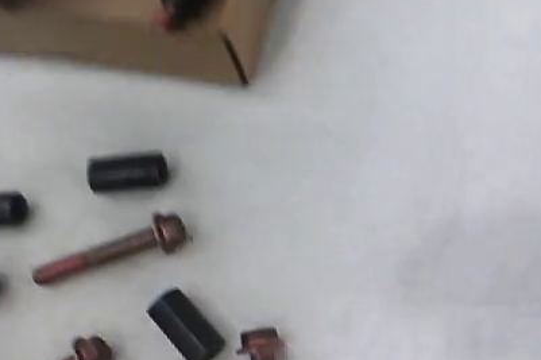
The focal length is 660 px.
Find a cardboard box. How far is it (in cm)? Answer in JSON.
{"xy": [51, 0], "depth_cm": 39.1}
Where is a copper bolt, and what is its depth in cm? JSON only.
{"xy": [169, 233], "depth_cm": 31.3}
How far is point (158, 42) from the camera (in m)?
0.31
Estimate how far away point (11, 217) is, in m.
0.33
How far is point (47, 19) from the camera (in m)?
0.32
